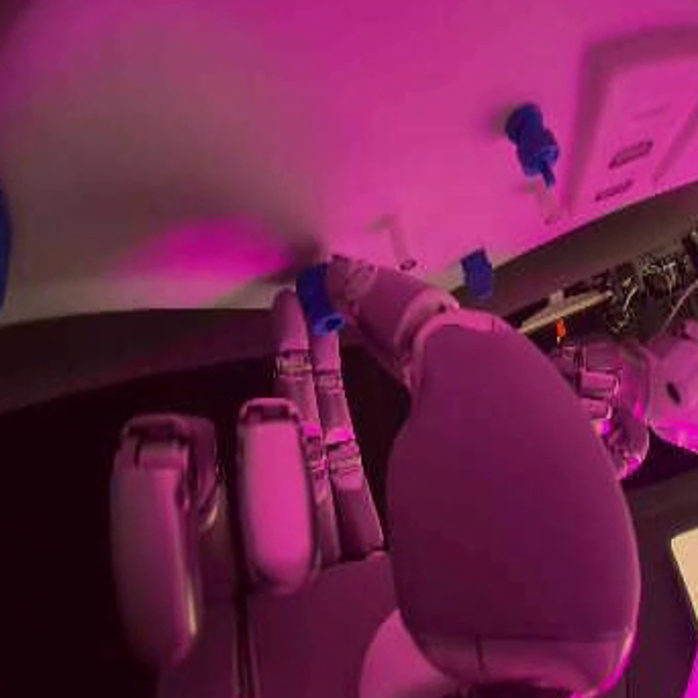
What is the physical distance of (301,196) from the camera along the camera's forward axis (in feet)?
0.288

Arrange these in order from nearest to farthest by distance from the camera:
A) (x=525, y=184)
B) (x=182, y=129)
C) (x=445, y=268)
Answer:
(x=182, y=129), (x=525, y=184), (x=445, y=268)

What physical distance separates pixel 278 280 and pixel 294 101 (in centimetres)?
7.9

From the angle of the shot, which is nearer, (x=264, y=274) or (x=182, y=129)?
(x=182, y=129)

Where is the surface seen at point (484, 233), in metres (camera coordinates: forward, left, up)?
(0.153, -0.081, 0.059)

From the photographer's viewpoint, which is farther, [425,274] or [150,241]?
[425,274]

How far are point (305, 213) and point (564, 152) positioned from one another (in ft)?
0.371

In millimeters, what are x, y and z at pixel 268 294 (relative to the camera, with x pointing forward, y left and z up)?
(139, 41, 22)

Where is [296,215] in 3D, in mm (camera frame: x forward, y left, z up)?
(96, 19, 38)

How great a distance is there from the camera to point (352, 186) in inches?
3.60

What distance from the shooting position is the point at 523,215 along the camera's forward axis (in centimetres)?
14.1

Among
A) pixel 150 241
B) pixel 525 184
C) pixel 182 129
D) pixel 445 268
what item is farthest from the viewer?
pixel 445 268

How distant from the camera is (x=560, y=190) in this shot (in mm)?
118

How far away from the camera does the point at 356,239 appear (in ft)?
0.406

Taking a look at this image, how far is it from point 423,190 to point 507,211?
6.4cm

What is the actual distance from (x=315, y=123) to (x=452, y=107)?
1.56 inches

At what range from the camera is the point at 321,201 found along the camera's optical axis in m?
0.093

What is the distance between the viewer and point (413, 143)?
0.080m

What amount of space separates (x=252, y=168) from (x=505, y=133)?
8.4 cm

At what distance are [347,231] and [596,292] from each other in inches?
60.92

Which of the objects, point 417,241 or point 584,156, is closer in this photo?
point 584,156

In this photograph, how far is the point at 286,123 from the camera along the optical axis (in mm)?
62

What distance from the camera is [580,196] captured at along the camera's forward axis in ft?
0.369
